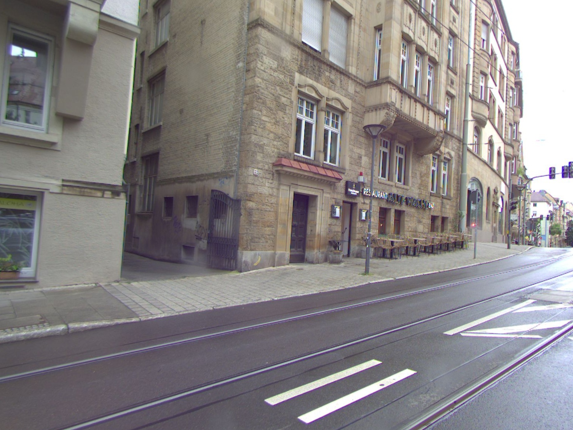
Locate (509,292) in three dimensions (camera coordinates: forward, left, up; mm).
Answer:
(7908, -4845, -1616)

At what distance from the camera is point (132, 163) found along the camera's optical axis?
18291 millimetres

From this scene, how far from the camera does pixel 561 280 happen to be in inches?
366

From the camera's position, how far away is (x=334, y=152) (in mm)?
14007

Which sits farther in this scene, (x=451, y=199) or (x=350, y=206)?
(x=451, y=199)

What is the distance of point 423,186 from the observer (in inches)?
736

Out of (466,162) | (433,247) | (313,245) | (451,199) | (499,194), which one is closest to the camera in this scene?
(313,245)

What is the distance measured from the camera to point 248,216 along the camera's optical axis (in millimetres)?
10878

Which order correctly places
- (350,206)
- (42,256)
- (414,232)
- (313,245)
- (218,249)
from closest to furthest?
1. (42,256)
2. (218,249)
3. (313,245)
4. (350,206)
5. (414,232)

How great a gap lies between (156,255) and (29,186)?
308 inches

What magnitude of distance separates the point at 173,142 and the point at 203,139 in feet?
8.42

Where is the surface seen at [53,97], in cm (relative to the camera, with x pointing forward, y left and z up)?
(764, 458, 222)

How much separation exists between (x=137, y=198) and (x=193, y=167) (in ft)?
18.9

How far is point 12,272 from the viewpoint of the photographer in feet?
24.7

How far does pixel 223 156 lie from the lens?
11.8m

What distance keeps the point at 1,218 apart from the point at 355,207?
10867 mm

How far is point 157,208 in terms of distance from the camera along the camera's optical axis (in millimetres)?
15323

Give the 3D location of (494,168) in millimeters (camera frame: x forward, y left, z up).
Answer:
(31906, -18260, 3911)

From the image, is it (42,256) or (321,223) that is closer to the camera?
(42,256)

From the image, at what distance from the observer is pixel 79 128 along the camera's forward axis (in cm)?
816

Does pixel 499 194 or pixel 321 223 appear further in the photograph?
pixel 499 194

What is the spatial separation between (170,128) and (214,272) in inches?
283

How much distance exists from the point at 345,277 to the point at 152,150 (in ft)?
35.7
